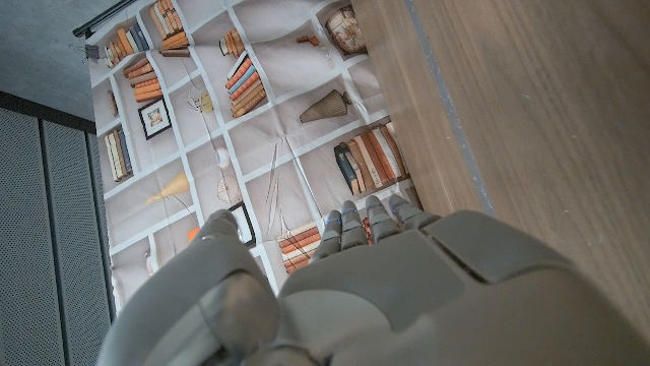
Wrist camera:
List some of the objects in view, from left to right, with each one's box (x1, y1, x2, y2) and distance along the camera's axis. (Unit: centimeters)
1. black metal rod: [72, 0, 136, 38], 81.5 cm
2. bookshelf print curtain: [87, 0, 389, 302], 65.3 cm

